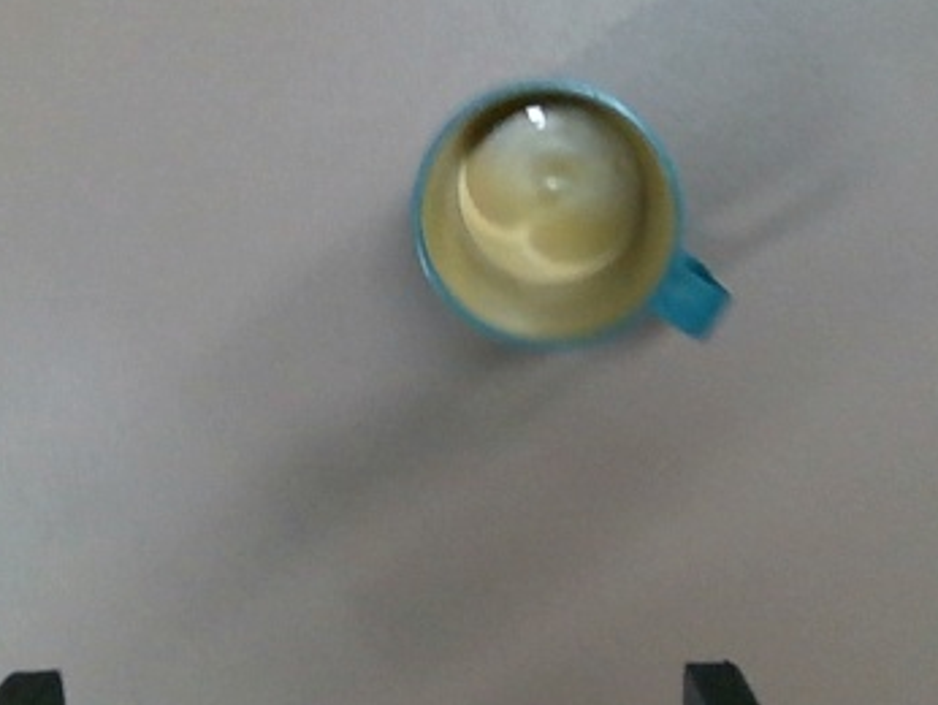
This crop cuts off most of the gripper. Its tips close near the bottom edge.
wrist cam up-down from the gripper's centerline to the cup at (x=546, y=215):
6 centimetres up
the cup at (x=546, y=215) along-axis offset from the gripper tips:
27 centimetres
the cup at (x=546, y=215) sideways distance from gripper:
5 centimetres right
